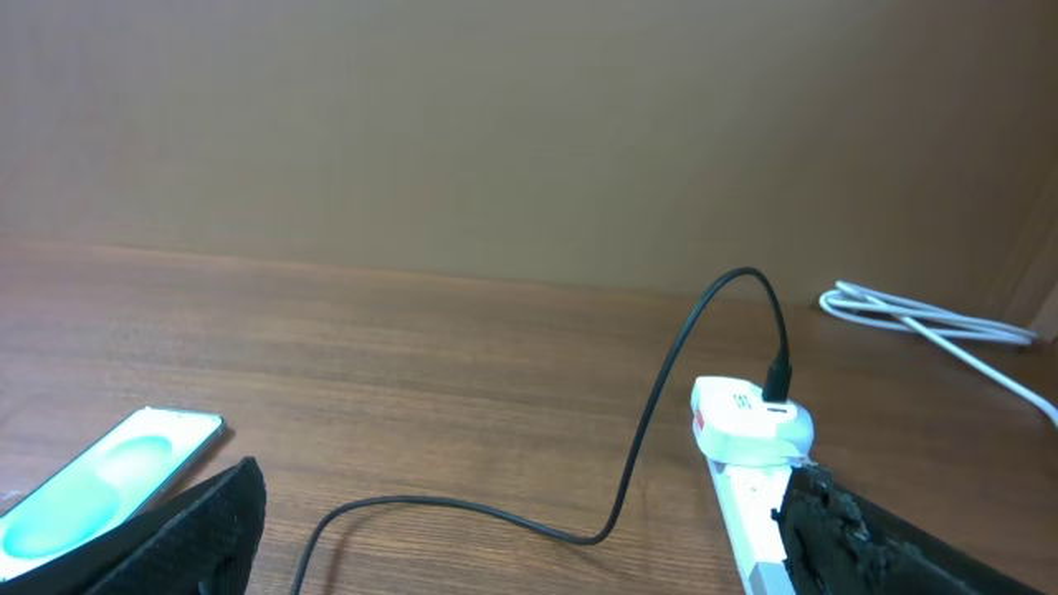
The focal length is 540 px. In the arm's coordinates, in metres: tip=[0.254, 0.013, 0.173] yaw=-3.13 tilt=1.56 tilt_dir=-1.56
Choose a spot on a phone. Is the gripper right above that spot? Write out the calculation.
Phone: at (138, 460)
Spot straight below the gripper: below the image
Gap right in the image ≈ -0.231 m
Gap up in the image ≈ 0.186 m
Image right, in the arm's axes = (cos(yaw), sin(yaw)) = (cos(-3.13), sin(-3.13)) = (-1.000, -0.012)
Image up, in the arm's axes = (-sin(yaw), cos(yaw)) = (0.012, -1.000)
Move = gap right · image right + gap up · image up = -0.231 · (-1.000, -0.012) + 0.186 · (0.012, -1.000) = (0.233, -0.183) m
Goal = tip + move = (0.254, 0.013) + (0.233, -0.183) = (0.487, -0.170) m
Length of the move = √(0.233² + (-0.183)²) = 0.296 m
Lined up (within 0.02 m)? 0.296 ≥ 0.02, so no
